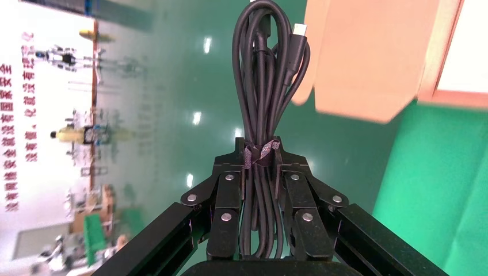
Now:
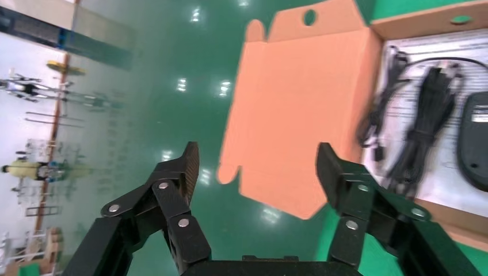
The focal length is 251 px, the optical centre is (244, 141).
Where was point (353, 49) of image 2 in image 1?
out of view
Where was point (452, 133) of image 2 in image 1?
out of view
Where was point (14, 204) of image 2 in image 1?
[71, 166]
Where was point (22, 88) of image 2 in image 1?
[61, 58]
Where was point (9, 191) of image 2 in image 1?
[65, 154]
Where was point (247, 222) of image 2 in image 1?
[319, 138]
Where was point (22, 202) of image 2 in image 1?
[76, 164]
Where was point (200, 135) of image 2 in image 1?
hidden
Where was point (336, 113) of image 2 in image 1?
[423, 15]
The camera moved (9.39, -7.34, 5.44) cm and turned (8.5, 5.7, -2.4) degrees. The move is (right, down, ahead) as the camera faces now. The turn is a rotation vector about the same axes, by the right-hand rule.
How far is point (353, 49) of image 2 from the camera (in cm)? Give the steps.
Match in image 1: out of view, so can't triangulate
Estimated depth ≈ 32.6 cm
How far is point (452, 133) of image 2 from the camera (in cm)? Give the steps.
Match in image 1: out of view, so can't triangulate
Estimated depth ≈ 27.4 cm
